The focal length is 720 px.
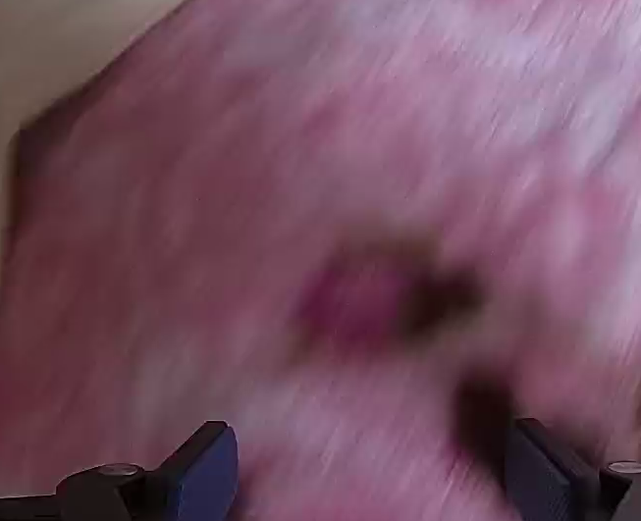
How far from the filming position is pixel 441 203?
0.19m

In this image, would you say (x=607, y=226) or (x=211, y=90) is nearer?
(x=607, y=226)

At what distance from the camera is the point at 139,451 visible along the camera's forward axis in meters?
0.20

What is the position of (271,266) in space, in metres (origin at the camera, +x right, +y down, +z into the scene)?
(-0.014, 0.002, 0.209)

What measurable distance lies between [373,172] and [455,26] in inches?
2.14

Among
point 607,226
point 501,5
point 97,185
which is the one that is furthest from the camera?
point 97,185

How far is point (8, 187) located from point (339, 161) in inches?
5.78

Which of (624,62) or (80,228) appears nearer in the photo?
(624,62)

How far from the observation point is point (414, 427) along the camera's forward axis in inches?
6.82

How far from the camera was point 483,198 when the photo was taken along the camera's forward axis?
0.19 m

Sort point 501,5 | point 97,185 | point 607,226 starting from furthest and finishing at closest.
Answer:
1. point 97,185
2. point 501,5
3. point 607,226

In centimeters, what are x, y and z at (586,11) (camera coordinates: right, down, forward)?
(7.7, -7.4, 19.6)

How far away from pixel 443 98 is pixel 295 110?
4.8 cm

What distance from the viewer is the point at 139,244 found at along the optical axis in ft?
0.77

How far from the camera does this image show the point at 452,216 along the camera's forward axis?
0.19 m

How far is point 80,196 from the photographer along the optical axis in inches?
10.08

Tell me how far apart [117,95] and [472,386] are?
0.585ft

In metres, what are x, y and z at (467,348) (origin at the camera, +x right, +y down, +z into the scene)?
(0.036, 0.021, 0.175)

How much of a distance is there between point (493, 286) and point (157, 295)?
103 millimetres

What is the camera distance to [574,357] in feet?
0.53

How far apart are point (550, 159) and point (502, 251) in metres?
0.03

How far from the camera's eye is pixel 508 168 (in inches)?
7.44
